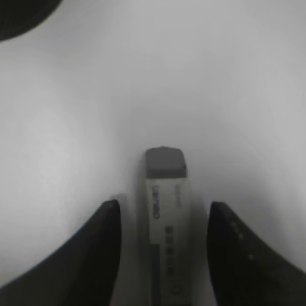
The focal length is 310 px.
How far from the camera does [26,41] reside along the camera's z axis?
122 millimetres

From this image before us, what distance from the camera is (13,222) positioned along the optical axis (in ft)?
0.38

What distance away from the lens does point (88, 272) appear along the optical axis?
0.08 metres

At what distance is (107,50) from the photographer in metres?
0.12

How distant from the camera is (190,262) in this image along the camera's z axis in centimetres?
10.5

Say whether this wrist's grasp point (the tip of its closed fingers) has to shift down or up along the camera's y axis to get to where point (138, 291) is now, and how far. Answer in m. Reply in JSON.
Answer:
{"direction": "down", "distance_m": 0.019}

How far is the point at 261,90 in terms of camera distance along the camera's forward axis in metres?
0.13

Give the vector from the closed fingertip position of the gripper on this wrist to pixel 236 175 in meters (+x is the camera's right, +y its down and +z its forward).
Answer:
(0.029, -0.022, 0.001)

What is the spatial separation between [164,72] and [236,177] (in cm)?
5.0

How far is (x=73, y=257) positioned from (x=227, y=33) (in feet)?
0.34

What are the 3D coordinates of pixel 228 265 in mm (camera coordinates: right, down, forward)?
(22, 33, 92)

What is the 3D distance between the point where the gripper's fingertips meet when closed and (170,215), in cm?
2.0

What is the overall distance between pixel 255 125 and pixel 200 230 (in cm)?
4.6

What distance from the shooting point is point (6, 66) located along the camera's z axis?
0.396ft

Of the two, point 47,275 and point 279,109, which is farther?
point 279,109

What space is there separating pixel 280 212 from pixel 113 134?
0.07 m

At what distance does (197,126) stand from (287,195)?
0.144 ft

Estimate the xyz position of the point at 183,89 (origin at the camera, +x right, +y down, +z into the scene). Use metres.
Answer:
(0.012, -0.025, 0.124)

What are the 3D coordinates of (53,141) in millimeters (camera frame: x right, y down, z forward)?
(-37, -4, 119)

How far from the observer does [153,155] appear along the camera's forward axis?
115 mm

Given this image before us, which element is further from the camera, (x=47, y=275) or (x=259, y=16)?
(x=259, y=16)

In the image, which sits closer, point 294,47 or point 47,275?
point 47,275

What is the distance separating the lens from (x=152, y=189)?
0.342ft

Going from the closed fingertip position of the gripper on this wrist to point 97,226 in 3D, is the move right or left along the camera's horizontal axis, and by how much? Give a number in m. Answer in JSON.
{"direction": "left", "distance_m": 0.021}
